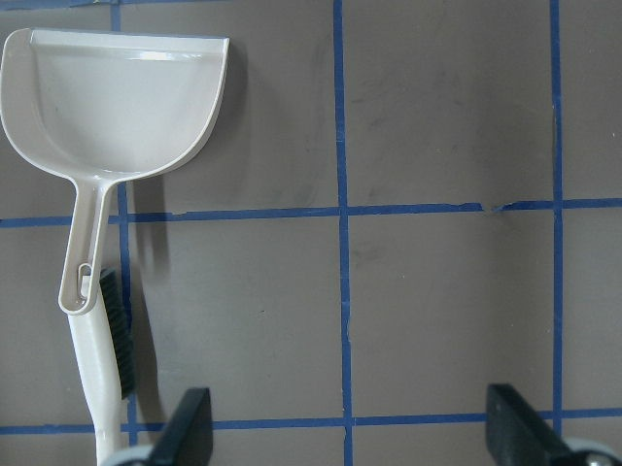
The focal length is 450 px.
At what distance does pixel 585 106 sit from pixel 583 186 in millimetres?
88

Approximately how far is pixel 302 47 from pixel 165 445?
0.453 m

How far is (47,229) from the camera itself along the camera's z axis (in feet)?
1.644

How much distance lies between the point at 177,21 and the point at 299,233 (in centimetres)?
26.5

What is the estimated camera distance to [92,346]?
0.452m

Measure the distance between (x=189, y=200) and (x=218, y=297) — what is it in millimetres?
113

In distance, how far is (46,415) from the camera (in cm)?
51.1

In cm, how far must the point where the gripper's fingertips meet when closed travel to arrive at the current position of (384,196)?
35.5

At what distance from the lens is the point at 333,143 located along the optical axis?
492 millimetres

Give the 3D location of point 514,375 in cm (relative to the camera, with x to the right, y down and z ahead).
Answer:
(22.2, 16.3, 50.4)

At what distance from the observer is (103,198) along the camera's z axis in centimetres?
43.5

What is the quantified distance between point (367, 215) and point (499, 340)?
20.3 centimetres

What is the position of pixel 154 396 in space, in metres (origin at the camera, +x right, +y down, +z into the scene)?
(-0.185, 0.189, 0.508)

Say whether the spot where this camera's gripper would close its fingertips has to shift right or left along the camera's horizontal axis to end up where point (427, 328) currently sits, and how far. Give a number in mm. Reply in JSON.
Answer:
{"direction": "right", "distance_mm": 112}

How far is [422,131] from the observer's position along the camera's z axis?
491 mm

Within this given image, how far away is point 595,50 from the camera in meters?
0.484

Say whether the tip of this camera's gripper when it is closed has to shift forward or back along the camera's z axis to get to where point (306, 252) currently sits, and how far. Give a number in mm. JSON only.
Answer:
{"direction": "forward", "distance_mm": 339}

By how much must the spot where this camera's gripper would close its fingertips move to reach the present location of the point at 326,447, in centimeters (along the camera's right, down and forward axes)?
(0.0, 18.7, 35.0)

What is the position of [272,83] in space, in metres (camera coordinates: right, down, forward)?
(-0.048, -0.159, 0.489)

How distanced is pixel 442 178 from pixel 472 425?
282 mm

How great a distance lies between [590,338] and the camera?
50.1 cm

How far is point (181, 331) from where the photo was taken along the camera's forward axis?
50.4cm
